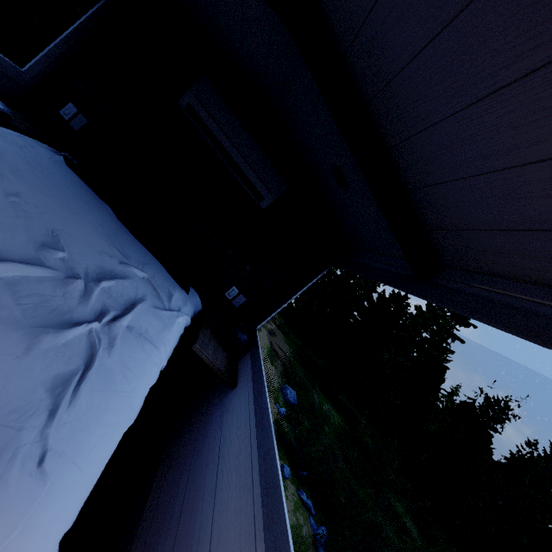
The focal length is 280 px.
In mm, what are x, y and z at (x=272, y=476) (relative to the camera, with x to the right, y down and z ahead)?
(-12, 799, 1100)

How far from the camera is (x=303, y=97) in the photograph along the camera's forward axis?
69.7 inches

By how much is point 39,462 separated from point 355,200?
1972 millimetres

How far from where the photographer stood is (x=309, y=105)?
1.76 meters

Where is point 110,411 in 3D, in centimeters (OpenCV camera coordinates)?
(-55, 45, 91)

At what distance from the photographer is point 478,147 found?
2.93 feet

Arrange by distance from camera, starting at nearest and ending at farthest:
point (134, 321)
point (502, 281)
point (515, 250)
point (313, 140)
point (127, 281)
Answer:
point (515, 250)
point (502, 281)
point (134, 321)
point (127, 281)
point (313, 140)

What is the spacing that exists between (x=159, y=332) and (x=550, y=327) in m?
1.61

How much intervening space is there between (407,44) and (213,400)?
225cm

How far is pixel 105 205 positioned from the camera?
216 cm

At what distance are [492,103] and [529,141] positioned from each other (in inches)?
5.7

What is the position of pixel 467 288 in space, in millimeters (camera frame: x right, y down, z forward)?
(859, 56, 1235)

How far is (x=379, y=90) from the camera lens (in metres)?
1.14

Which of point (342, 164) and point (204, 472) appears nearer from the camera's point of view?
point (204, 472)

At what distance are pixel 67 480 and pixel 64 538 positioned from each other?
100 centimetres

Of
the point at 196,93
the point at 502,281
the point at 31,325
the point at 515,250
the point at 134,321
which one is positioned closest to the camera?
the point at 31,325

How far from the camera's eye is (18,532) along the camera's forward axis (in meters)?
0.55

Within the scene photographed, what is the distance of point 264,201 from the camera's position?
2.49 metres

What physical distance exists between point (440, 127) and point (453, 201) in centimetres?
30

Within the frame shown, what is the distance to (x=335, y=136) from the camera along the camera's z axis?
1.68 metres

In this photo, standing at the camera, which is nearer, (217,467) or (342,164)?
(217,467)

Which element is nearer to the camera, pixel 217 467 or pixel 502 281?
pixel 502 281

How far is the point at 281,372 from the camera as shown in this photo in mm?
19953
